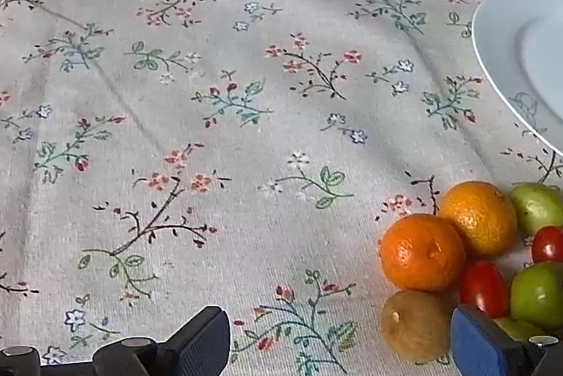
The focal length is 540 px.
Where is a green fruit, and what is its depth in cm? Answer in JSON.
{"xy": [547, 292], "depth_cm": 19.5}
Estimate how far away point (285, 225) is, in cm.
23.6
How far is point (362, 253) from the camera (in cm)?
23.1
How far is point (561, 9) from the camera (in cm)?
36.4
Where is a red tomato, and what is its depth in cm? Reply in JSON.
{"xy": [482, 286], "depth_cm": 20.7}
